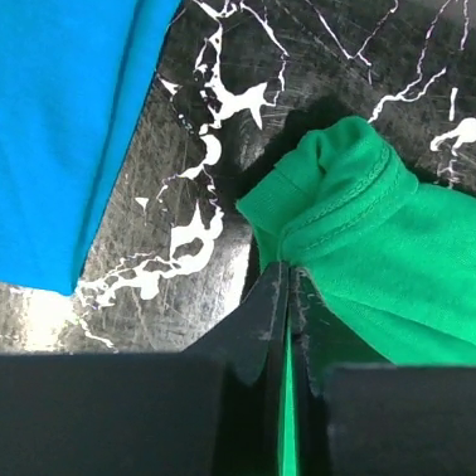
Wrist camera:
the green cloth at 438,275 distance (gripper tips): 64 mm
